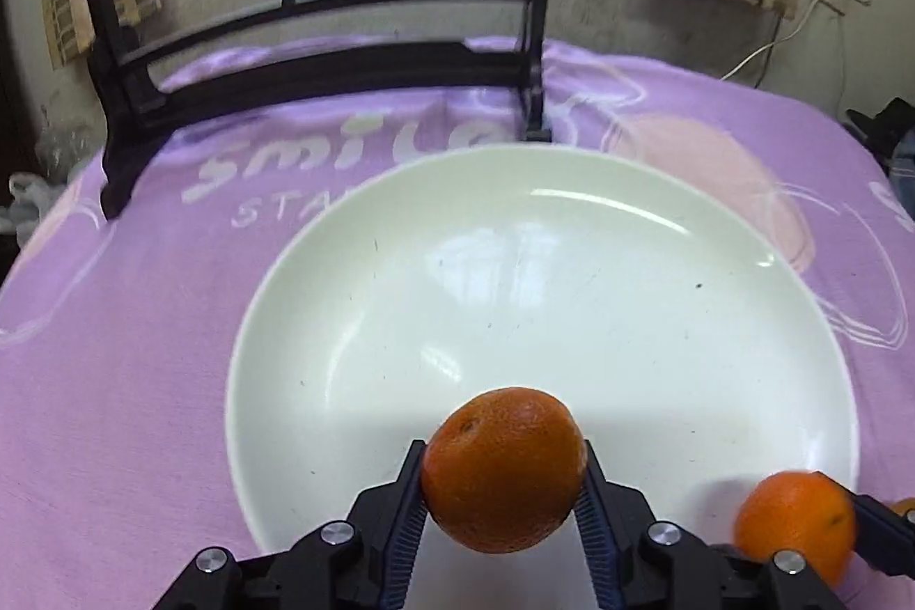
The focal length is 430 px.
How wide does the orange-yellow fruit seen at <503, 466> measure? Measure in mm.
~41 mm
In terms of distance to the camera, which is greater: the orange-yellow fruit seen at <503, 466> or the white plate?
the white plate
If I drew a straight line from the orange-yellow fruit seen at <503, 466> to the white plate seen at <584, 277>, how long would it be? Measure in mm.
~132 mm
